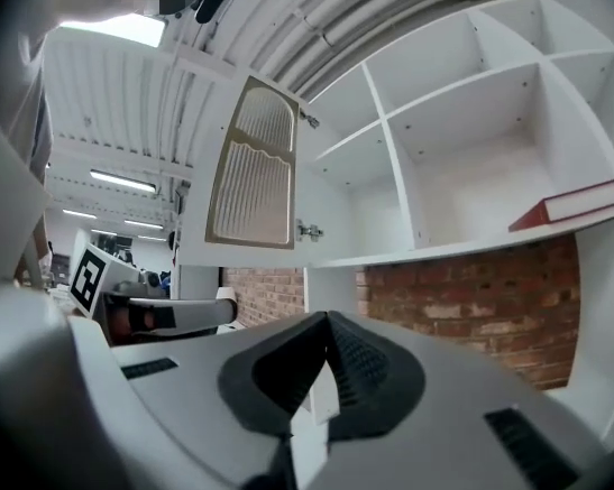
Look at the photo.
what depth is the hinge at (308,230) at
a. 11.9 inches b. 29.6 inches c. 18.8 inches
c. 18.8 inches
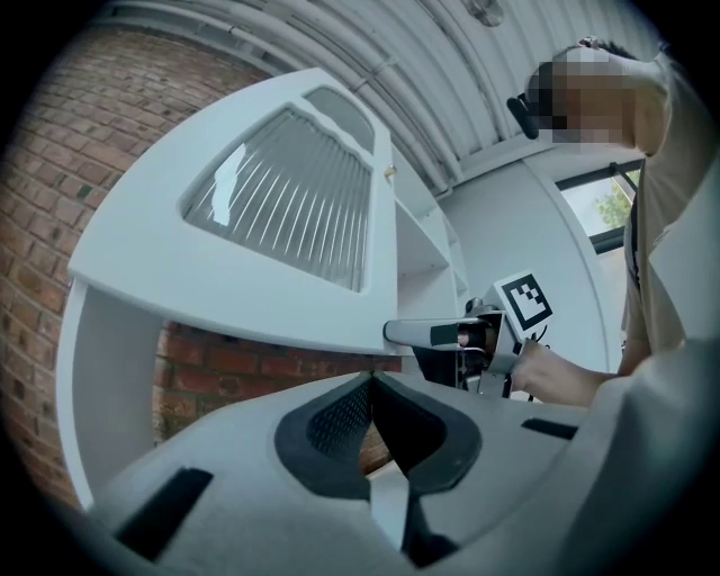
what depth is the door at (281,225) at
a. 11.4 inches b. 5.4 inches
b. 5.4 inches
